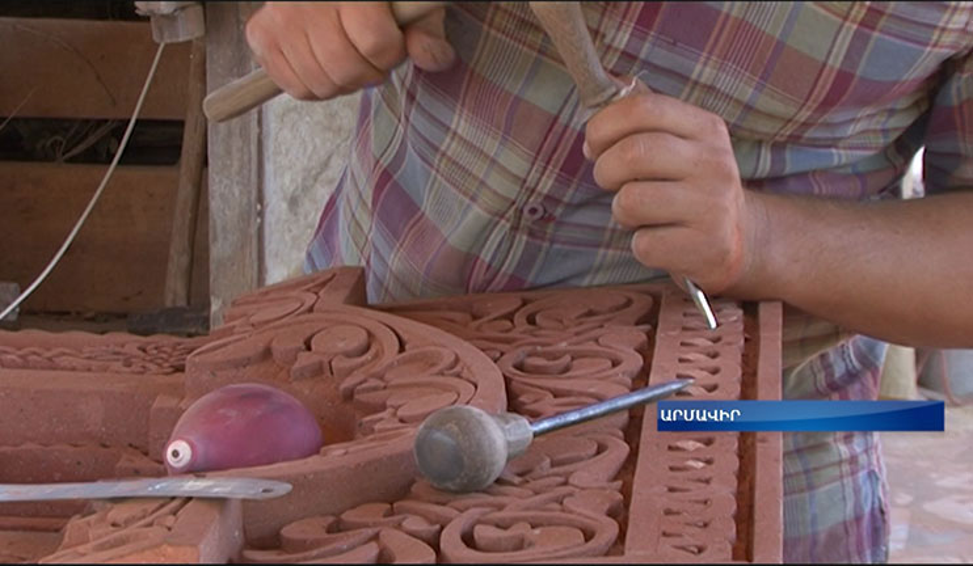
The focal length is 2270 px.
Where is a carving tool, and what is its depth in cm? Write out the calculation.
Location: (500, 436)
Endpoints: (416, 463), (691, 381)
Span in pixels = sqrt((691 - 416)^2 + (463 - 381)^2) = 287 px
True span: about 13.3 cm
Distance = focal length * true span / span in pixels = 2270 * 13.3 / 287 = 105.2 cm
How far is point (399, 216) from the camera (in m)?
1.394
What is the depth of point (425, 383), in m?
1.172
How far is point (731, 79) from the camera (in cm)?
124.1
